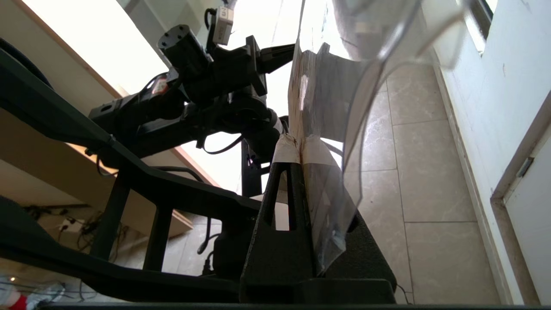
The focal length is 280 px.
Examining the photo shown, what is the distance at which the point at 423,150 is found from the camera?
145.5cm

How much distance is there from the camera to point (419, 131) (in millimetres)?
1528

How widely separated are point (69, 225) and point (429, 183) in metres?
2.120

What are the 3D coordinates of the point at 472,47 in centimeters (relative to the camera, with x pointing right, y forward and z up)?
(73.2, 105.8, 40.9)

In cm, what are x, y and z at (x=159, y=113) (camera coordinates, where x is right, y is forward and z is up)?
(-20.9, 49.3, 7.4)

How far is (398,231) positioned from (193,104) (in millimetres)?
1124

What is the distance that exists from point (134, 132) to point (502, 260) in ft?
4.071

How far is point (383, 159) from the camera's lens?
150.6 cm

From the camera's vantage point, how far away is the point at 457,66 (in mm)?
1253

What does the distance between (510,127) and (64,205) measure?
242.9cm

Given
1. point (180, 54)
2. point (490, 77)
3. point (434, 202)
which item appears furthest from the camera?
point (434, 202)

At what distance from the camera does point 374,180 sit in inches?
57.35

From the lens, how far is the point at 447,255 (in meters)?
1.150

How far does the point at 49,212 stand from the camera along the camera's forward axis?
1911mm

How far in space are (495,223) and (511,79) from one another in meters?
0.541

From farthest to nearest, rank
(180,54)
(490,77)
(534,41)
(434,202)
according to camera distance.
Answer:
(434,202) > (490,77) > (534,41) > (180,54)

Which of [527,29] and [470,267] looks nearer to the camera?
[527,29]

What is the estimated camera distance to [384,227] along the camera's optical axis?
4.267 ft

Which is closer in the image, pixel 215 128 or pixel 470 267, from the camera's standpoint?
pixel 215 128

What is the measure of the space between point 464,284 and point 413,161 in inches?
23.18

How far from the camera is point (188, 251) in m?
1.519

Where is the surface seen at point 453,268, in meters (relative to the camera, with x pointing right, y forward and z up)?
(0.698, 1.117, -0.448)

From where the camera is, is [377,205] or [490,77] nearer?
[490,77]
